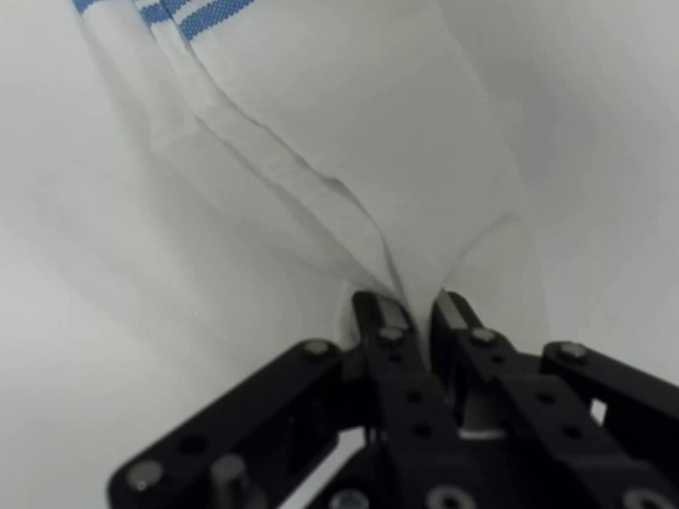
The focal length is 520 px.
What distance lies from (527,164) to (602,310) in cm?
10.6

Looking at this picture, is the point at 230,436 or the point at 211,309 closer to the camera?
the point at 230,436

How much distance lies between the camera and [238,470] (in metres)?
0.087

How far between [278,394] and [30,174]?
0.775 ft

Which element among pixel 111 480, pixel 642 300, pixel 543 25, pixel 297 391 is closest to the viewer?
pixel 111 480

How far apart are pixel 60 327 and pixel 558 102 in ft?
1.008

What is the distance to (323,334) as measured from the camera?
1.032ft

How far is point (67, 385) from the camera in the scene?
317 mm

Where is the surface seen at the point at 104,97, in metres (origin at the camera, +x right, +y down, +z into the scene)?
(-0.120, -0.080, 0.259)

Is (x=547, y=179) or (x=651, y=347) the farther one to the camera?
(x=651, y=347)

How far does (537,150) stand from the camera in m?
0.283

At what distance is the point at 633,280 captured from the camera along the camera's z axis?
0.316 m

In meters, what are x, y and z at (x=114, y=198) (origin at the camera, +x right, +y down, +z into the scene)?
(-0.123, -0.031, 0.277)

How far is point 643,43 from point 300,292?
218 millimetres

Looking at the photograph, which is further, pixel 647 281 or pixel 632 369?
pixel 647 281

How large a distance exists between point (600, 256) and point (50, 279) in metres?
0.318

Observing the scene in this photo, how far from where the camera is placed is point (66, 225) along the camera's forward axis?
281 millimetres

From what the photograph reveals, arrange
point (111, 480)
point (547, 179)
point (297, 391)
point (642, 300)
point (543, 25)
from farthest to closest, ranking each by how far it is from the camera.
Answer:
point (642, 300) > point (547, 179) > point (543, 25) > point (297, 391) > point (111, 480)

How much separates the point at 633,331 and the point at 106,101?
1.086 ft

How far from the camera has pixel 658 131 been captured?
0.935 feet

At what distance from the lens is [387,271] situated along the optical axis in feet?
0.589

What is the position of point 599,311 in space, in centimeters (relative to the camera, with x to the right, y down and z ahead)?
(15.6, 3.4, 32.2)

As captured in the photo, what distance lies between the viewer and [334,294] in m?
0.307
